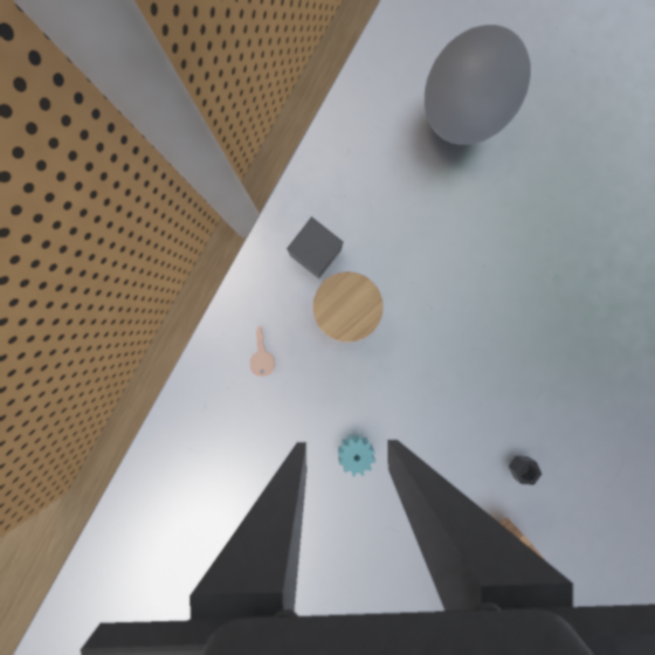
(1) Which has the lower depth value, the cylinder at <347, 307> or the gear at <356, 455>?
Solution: cylinder
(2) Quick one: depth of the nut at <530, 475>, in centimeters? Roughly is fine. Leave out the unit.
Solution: 27
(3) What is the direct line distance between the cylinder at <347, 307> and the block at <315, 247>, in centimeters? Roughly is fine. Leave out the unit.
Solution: 5
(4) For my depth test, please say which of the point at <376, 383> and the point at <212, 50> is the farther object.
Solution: point at <212, 50>
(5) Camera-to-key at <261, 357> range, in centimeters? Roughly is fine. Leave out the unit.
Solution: 27
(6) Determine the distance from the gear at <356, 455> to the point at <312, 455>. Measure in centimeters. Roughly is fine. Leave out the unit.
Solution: 4
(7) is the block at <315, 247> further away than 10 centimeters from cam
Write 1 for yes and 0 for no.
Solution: 1
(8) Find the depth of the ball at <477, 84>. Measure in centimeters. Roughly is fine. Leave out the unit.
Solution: 21
